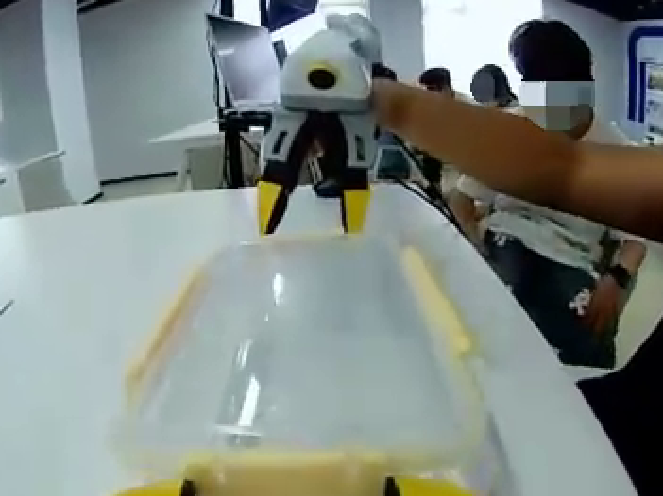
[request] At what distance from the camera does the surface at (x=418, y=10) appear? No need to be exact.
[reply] About 417 centimetres from the camera.
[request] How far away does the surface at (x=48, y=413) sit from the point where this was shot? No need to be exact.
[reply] It's 22 centimetres away.
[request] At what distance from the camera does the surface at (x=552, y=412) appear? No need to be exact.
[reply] Roughly 23 centimetres from the viewpoint.
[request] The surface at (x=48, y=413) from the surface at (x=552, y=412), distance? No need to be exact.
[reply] It's about 36 centimetres.
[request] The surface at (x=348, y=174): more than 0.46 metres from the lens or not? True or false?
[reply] False.
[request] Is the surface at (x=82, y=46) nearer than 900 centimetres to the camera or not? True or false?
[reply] True.
